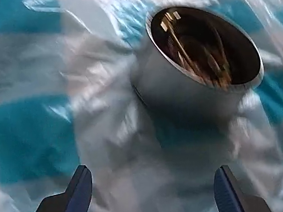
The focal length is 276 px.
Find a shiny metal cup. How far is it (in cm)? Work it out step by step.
Pixel: (175, 98)
Endpoints: (139, 49), (258, 84)
Size in pixels = √((258 - 139)² + (84 - 49)²) = 124 px
Actual size ≈ 8.9 cm
Distance from the camera = focal length × actual size / size in pixels = 276 × 8.9 / 124 = 19.8 cm
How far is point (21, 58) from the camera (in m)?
0.182
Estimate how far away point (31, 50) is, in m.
0.187
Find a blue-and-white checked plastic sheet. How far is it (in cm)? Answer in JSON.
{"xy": [27, 133], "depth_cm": 16.3}
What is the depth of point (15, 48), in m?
0.182
